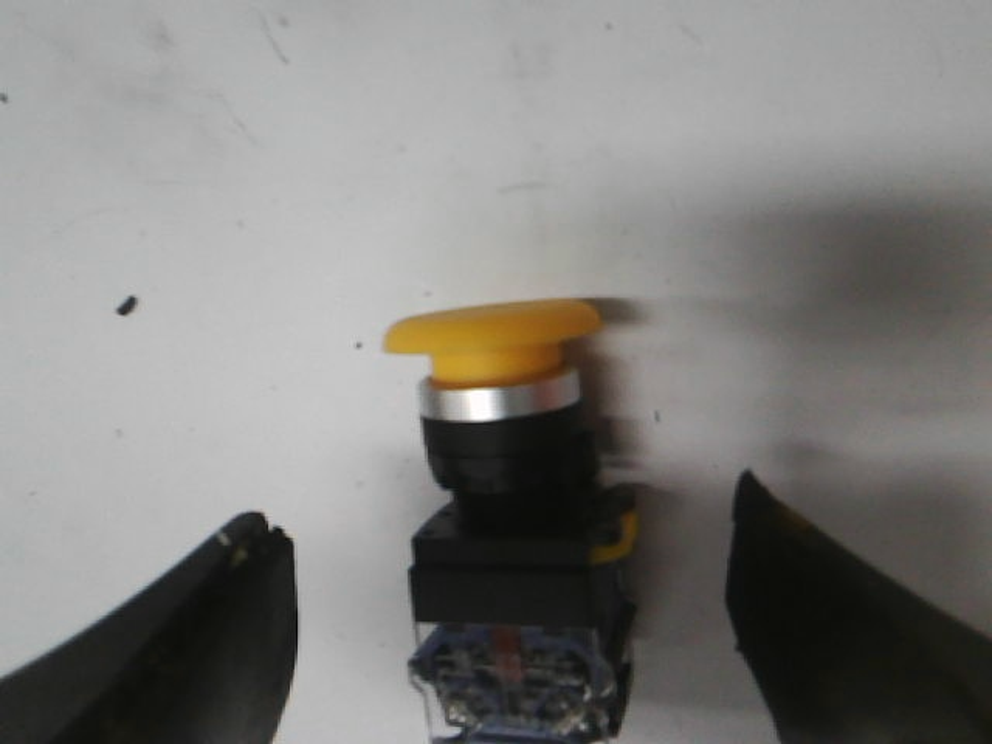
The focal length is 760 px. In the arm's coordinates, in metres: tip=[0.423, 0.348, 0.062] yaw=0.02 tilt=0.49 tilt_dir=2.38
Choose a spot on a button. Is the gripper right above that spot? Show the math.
Button: pixel (513, 512)
Spot straight below the gripper: (535, 543)
Offset right in the image ~ -0.005 m
Offset up in the image ~ 0.004 m
Image right, in the arm's axes = (cos(yaw), sin(yaw)) = (cos(0.02), sin(0.02)) = (1.000, 0.020)
Image up, in the arm's axes = (-sin(yaw), cos(yaw)) = (-0.020, 1.000)
Move = offset right * image right + offset up * image up = -0.005 * (1.000, 0.020) + 0.004 * (-0.020, 1.000) = (-0.005, 0.004) m
Goal = tip + move = (0.423, 0.348) + (-0.005, 0.004) = (0.418, 0.352) m
Length of the move = sqrt((-0.005)**2 + 0.004**2) = 0.006 m
Lined up (within 0.02 m)? 0.006 < 0.02, so yes
